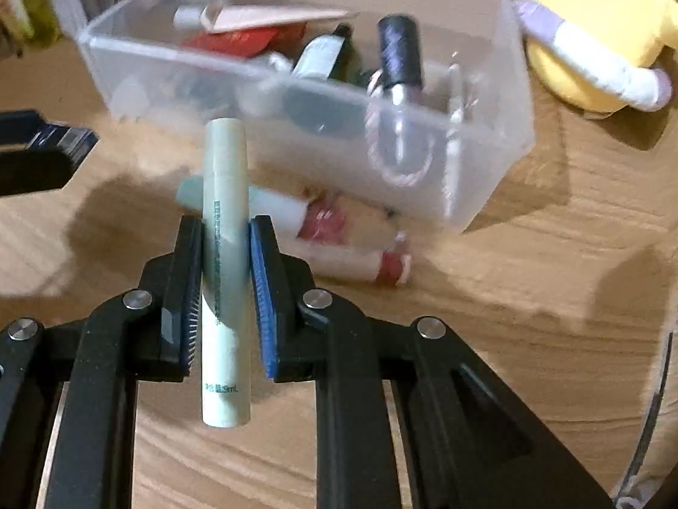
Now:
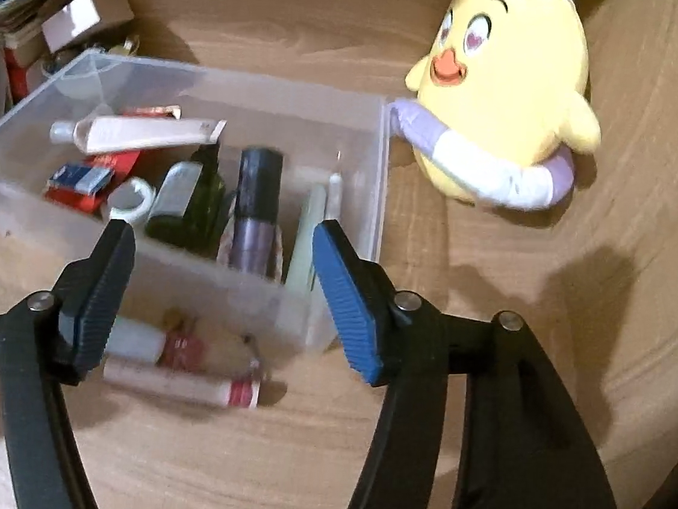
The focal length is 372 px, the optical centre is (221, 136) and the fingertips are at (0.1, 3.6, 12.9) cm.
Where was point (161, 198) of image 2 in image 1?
[299, 69]
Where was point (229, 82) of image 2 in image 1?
out of view
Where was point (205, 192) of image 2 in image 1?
[342, 71]
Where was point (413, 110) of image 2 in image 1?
[531, 5]
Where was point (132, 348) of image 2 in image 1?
[273, 215]
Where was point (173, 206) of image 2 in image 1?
[313, 76]
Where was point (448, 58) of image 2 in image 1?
out of view
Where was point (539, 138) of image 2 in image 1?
[644, 38]
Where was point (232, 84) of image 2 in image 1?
out of view
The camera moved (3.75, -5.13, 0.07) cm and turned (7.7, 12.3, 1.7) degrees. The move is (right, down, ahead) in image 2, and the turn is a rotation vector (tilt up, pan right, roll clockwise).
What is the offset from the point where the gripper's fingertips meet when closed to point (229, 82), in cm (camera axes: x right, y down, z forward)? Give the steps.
Same point in image 1: out of view, so can't triangulate
Depth by eye ≈ 27.9 cm
Right of the camera = (x - centre x) × depth / focal length = (229 - 221) × 27.9 / 372 = 0.6 cm
Down from the camera = (y - centre y) × depth / focal length = (82 - 136) × 27.9 / 372 = -4.0 cm
Offset = (right, down, depth) - fingertips = (0.6, -4.0, 27.9) - (0.1, 3.6, 12.9) = (0.5, -7.6, 15.0) cm
Is that point where the fingertips would close? no
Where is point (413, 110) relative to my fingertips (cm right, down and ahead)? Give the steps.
Same point in image 1: (531, 5)
Lens distortion: too large to triangulate
Depth by eye ≈ 23.0 cm
Right of the camera ≈ 13.2 cm
Down from the camera ≈ -1.8 cm
Offset = (right, down, depth) - fingertips = (13.2, -1.8, 23.0) - (0.1, 3.6, 12.9) = (13.1, -5.4, 10.1) cm
Is that point where the fingertips would close? no
